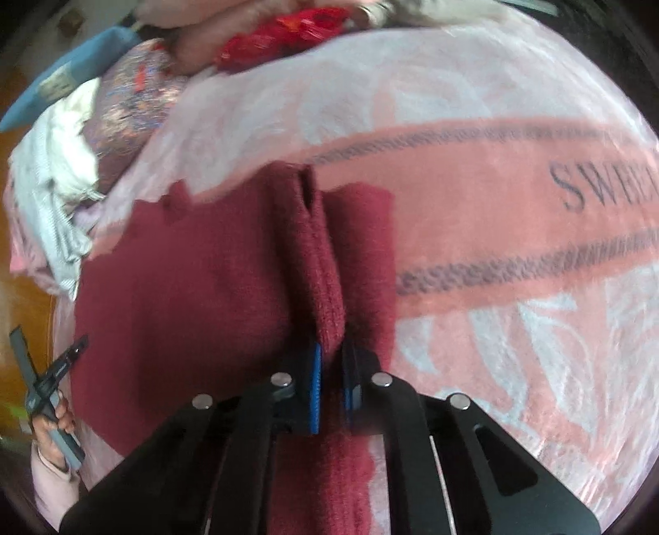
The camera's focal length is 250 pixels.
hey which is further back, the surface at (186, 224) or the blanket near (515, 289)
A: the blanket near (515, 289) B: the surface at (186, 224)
B
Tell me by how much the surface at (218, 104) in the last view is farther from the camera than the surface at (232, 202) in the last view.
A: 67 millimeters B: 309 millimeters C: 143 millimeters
C
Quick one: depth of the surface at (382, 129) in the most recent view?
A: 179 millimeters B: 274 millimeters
A
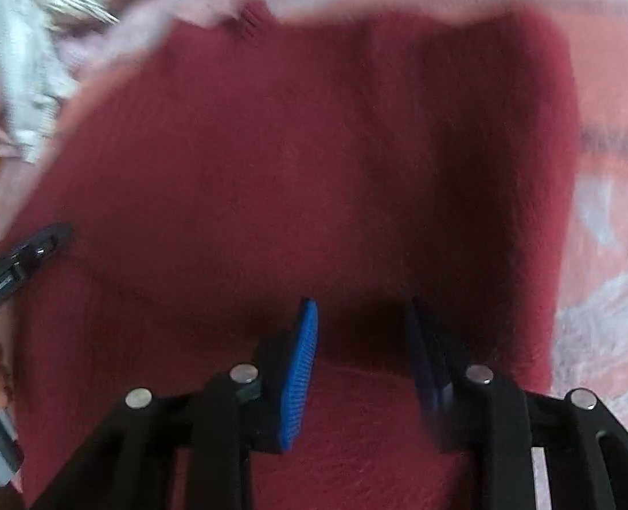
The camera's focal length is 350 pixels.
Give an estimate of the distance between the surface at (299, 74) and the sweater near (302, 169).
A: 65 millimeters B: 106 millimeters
A
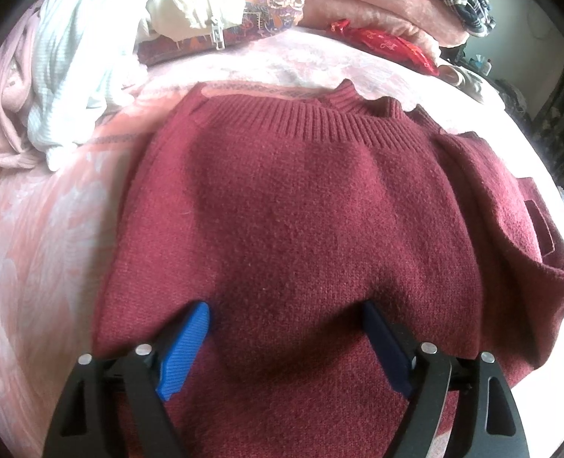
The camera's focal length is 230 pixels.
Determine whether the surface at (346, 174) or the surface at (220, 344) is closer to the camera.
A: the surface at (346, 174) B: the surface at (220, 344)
B
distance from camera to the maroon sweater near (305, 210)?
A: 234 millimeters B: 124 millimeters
B
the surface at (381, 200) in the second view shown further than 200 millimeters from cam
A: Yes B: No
B
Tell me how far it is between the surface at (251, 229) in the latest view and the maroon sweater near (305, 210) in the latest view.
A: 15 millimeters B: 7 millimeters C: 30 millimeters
C
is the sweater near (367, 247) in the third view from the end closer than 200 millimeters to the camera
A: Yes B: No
A
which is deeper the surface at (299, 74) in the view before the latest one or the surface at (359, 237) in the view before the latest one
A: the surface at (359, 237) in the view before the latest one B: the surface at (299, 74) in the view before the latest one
B
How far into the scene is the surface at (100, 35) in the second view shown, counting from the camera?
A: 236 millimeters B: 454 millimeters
B
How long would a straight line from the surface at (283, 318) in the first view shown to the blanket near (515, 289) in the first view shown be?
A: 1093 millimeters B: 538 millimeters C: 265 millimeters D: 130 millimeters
D
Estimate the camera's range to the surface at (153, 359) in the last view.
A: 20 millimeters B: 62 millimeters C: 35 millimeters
B
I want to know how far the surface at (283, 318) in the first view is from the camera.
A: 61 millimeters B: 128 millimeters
B
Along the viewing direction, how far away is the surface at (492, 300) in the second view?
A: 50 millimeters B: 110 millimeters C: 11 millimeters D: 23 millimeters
B
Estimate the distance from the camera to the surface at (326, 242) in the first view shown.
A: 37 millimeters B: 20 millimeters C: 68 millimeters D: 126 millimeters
D
